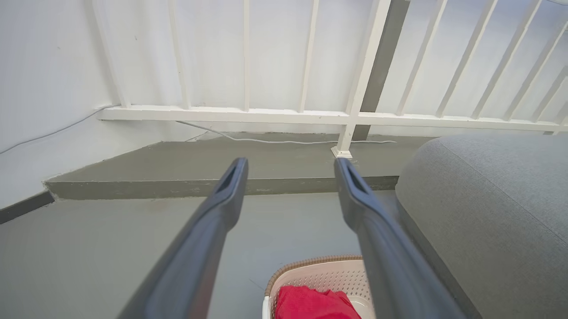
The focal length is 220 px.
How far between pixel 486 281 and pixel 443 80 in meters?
0.924

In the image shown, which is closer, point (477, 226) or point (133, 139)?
point (477, 226)

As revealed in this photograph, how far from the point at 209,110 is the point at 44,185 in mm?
547

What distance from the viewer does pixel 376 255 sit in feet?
0.208

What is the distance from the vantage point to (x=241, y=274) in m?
0.541

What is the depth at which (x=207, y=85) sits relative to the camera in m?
0.910

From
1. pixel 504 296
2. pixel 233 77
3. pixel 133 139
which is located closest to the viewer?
pixel 504 296

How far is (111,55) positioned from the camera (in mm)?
593

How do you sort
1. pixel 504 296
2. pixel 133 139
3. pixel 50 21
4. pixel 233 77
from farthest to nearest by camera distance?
pixel 233 77, pixel 133 139, pixel 50 21, pixel 504 296

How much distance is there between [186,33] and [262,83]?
0.336m

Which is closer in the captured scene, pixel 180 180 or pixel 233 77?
pixel 180 180

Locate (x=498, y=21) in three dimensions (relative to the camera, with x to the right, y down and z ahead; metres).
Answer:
(0.913, -0.565, 0.866)

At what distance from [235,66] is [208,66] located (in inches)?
4.30

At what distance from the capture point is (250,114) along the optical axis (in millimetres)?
736

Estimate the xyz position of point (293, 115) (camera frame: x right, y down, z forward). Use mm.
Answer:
(33, -130, 759)

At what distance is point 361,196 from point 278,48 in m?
0.907

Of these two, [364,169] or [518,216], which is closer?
[518,216]

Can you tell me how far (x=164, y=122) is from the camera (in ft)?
2.777

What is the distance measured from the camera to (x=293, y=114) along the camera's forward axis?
757 mm

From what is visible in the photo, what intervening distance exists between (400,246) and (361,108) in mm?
1032

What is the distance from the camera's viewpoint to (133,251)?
0.558 m

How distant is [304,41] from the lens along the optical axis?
2.841ft

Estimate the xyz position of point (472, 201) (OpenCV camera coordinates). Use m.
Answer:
(0.395, 0.102, 0.442)
